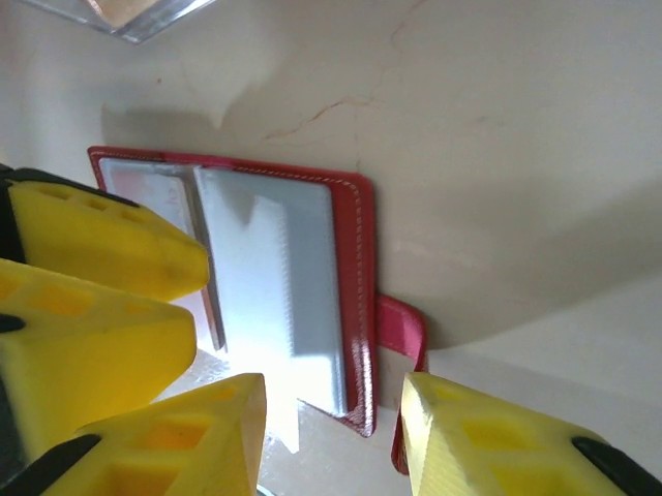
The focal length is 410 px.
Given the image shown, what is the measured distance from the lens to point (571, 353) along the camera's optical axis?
0.344ft

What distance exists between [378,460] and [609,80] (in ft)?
0.517

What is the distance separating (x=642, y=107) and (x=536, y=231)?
33 mm

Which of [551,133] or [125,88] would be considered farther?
[125,88]

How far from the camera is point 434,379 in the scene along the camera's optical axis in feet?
0.279

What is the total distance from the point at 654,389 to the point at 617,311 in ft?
0.071

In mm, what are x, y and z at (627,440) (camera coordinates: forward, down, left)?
(105, 50, -78)

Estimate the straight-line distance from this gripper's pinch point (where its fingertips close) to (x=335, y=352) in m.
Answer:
0.054

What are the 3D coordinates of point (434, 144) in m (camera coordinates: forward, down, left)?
(0.104, -0.027, -0.027)

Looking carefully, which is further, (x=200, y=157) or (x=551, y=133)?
(x=200, y=157)

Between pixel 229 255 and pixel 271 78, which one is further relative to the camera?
pixel 229 255

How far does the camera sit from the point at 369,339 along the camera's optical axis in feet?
0.459

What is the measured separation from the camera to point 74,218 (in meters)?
0.127

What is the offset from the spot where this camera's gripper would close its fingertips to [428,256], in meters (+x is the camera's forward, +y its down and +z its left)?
(0.024, -0.031, -0.028)

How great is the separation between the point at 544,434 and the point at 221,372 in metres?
0.182

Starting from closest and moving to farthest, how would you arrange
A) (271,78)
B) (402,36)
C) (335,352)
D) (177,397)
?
(177,397), (402,36), (271,78), (335,352)

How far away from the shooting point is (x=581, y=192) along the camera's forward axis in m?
0.089

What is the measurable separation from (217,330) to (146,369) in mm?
101

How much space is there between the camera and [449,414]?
2.77 inches

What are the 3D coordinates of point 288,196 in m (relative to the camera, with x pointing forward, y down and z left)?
(0.131, -0.016, 0.013)

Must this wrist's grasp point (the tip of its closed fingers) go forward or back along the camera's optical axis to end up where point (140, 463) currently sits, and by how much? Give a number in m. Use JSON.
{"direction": "back", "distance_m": 0.036}

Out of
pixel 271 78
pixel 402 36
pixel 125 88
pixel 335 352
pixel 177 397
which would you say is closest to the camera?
pixel 177 397

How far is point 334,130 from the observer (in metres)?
0.120

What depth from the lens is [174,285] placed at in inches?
5.53

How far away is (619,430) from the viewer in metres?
0.105

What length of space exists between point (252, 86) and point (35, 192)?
0.245ft

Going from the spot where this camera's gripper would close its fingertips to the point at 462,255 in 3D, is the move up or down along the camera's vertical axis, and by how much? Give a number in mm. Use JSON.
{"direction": "up", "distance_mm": 32}
